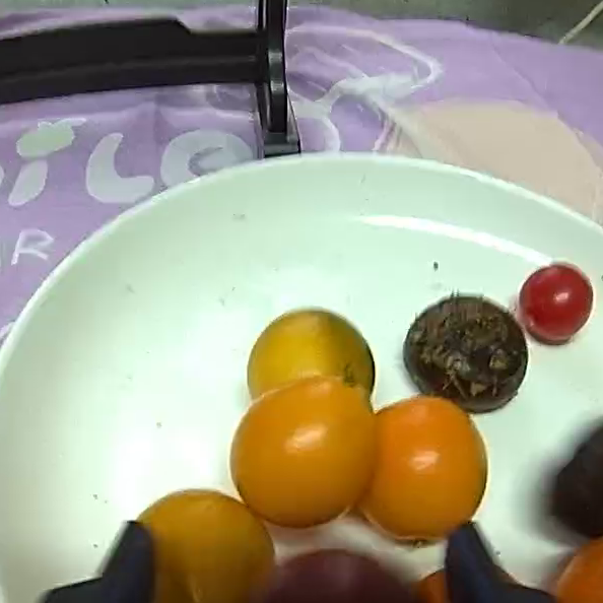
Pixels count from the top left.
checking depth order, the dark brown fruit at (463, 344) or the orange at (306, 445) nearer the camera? The orange.
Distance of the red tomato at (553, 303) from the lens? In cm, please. 21.4 centimetres.
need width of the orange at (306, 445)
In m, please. 0.033 metres.
